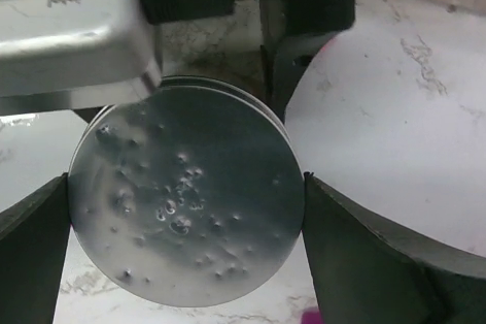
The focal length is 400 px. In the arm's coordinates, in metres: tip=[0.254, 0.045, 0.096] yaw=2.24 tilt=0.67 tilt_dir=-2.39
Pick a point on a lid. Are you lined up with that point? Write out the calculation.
Lid: pixel (185, 181)
Spot straight below the gripper: (186, 192)
Gap right in the image ≈ 0.000 m
Gap up in the image ≈ 0.006 m
Image right, in the arm's axes = (cos(yaw), sin(yaw)) = (cos(2.24), sin(2.24)) = (-0.620, 0.784)
Image up, in the arm's axes = (-sin(yaw), cos(yaw)) = (-0.784, -0.620)
Move = gap right × image right + gap up × image up = 0.000 × (-0.620, 0.784) + 0.006 × (-0.784, -0.620) = (-0.005, -0.004) m
New position = tip + move = (0.254, 0.045) + (-0.005, -0.004) = (0.249, 0.041) m
Distance to move = √((-0.005)² + (-0.004)²) = 0.006 m
Lined up (within 0.02 m)? 0.006 < 0.02, so yes
